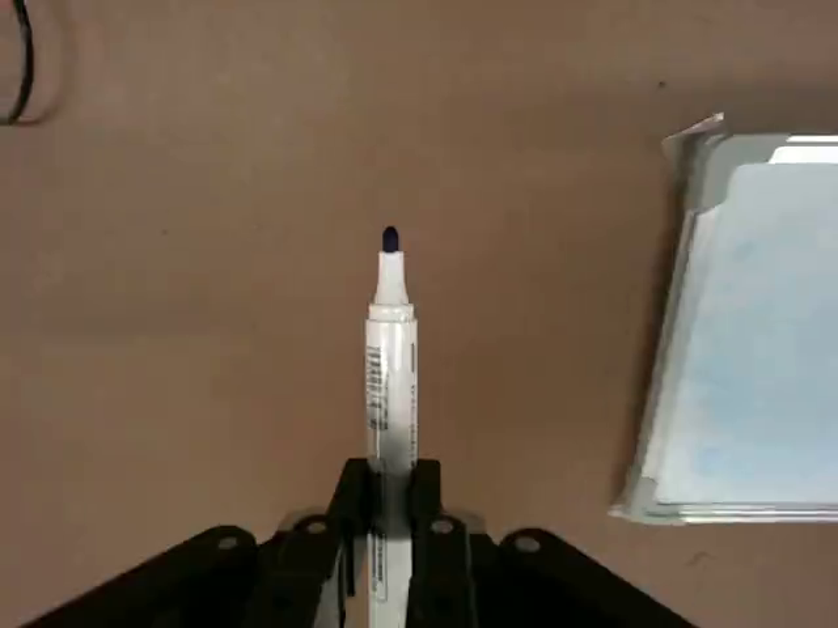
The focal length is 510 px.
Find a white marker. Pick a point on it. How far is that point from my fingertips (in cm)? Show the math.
Where the fingertips would meet: pixel (394, 486), depth ≈ 15.6 cm
White marker: pixel (390, 321), depth ≈ 13.8 cm
Forward = object depth − fingertip depth = 13.8 − 15.6 = -1.8 cm
Right of the fingertips ≈ 0.0 cm
Down from the fingertips ≈ -5.1 cm
Straight-line distance = √(forward² + right² + down²) = √((-1.8)² + 0.0² + (-5.1)²) = 5.4 cm
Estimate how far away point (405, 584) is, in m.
0.142
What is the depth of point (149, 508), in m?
0.421
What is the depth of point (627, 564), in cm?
44.3
